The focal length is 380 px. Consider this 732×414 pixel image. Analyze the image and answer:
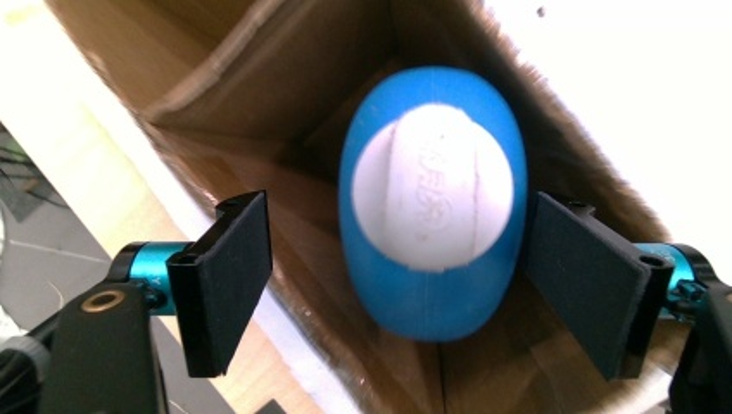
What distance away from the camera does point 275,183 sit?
16.9 cm

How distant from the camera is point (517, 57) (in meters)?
0.10

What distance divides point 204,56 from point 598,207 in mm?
211

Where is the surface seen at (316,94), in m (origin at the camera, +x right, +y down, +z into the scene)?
(-0.027, -0.061, 0.203)

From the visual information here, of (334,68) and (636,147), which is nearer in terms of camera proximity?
(334,68)

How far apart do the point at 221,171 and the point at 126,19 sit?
87mm

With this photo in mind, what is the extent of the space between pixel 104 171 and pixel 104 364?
13.42 inches

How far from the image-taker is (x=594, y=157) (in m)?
0.10

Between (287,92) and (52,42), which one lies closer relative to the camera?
(287,92)

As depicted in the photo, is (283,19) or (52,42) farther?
(52,42)

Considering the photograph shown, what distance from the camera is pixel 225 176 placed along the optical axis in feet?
0.43

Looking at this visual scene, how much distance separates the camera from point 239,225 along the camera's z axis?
83 millimetres

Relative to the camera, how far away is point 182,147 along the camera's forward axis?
0.12 m

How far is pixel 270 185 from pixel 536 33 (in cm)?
20.5

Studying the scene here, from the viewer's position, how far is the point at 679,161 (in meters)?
0.24

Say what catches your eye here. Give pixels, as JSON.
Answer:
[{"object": "white cap", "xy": [432, 199]}]

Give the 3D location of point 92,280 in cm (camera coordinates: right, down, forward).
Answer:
(-85.6, 22.9, 116.2)

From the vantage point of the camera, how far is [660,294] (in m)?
0.07
